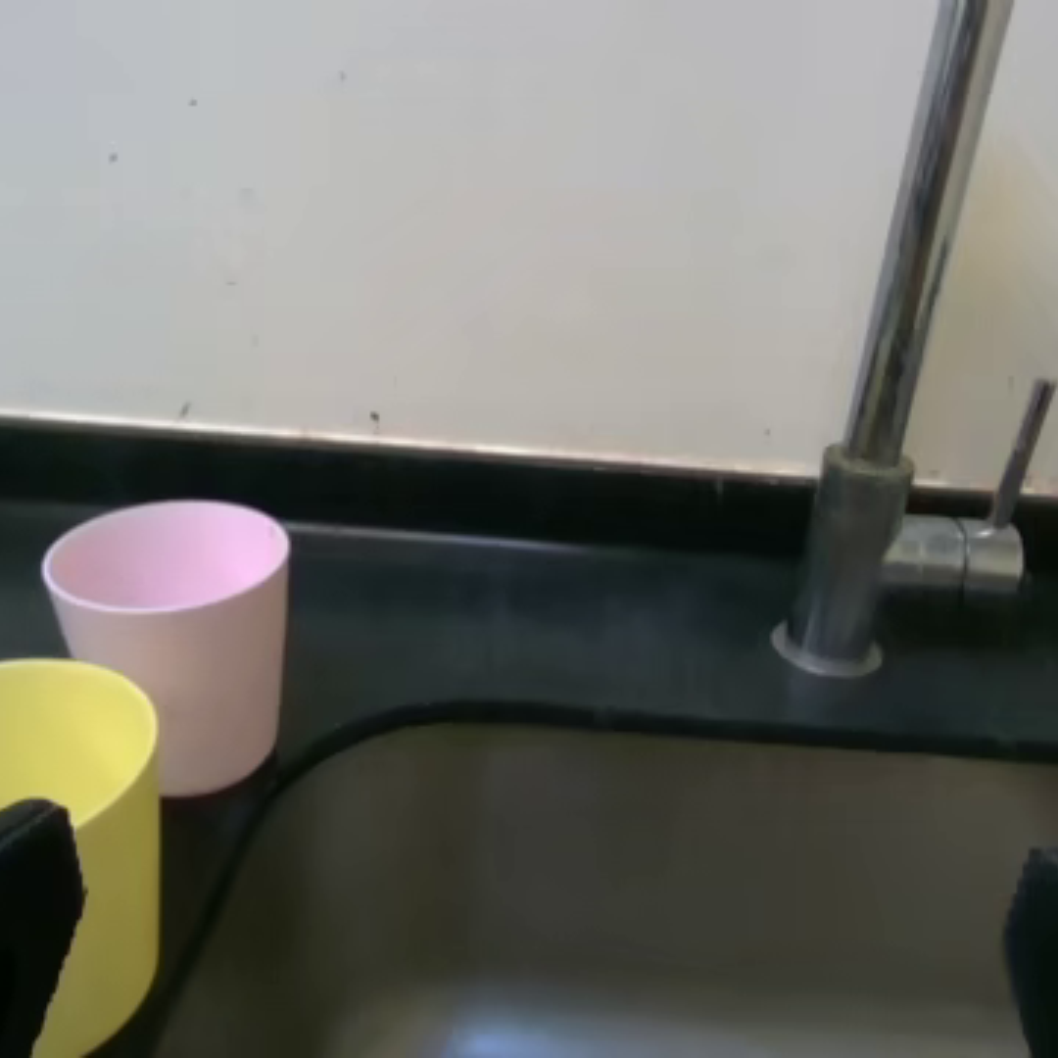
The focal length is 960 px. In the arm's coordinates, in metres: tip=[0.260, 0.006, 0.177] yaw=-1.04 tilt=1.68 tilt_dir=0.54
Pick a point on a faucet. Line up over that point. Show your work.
Faucet: pixel (897, 351)
Spot straight below the gripper: below the image
Gap right in the image ≈ 0.119 m
Gap up in the image ≈ 0.309 m
Image right, in the arm's axes = (cos(yaw), sin(yaw)) = (cos(-1.04), sin(-1.04)) = (0.506, -0.862)
Image up, in the arm's axes = (-sin(yaw), cos(yaw)) = (0.862, 0.506)
Move = gap right × image right + gap up × image up = 0.119 × (0.506, -0.862) + 0.309 × (0.862, 0.506) = (0.327, 0.054) m
Target = tip + move = (0.260, 0.006) + (0.327, 0.054) = (0.587, 0.060) m
Distance to move = √(0.327² + 0.054²) = 0.331 m
Lined up already (within 0.02 m)? 0.331 ≥ 0.02, so no
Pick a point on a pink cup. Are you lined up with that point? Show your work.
Pink cup: pixel (171, 636)
Spot straight below the gripper: below the image
Gap right in the image ≈ -0.127 m
Gap up in the image ≈ 0.167 m
Image right, in the arm's axes = (cos(yaw), sin(yaw)) = (cos(-1.04), sin(-1.04)) = (0.506, -0.862)
Image up, in the arm's axes = (-sin(yaw), cos(yaw)) = (0.862, 0.506)
Move = gap right × image right + gap up × image up = -0.127 × (0.506, -0.862) + 0.167 × (0.862, 0.506) = (0.080, 0.194) m
Target = tip + move = (0.260, 0.006) + (0.080, 0.194) = (0.340, 0.200) m
Distance to move = √(0.080² + 0.194²) = 0.210 m
Lined up (within 0.02 m)? 0.210 ≥ 0.02, so no
